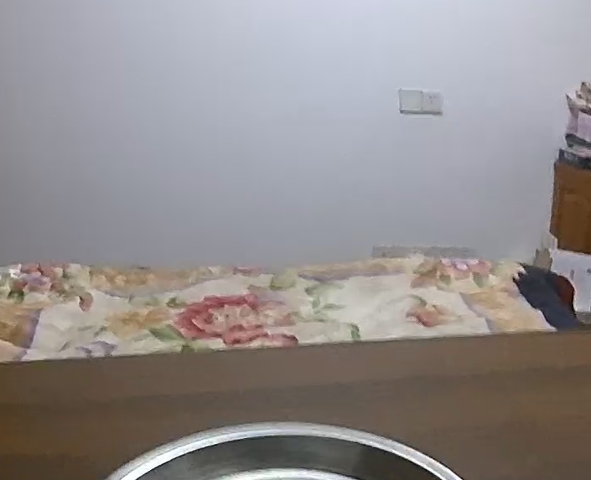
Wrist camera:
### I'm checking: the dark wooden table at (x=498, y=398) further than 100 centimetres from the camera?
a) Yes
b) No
b

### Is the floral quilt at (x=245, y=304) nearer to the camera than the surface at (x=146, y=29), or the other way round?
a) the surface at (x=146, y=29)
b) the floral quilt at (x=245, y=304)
b

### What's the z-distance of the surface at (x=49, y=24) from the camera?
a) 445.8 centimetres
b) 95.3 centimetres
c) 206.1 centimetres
c

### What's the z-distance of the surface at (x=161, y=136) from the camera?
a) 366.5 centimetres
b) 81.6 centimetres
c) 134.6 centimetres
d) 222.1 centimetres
d

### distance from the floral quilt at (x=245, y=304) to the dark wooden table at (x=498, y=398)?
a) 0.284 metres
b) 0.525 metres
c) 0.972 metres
c

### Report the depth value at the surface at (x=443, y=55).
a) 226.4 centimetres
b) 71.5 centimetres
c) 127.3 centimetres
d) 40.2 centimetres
a

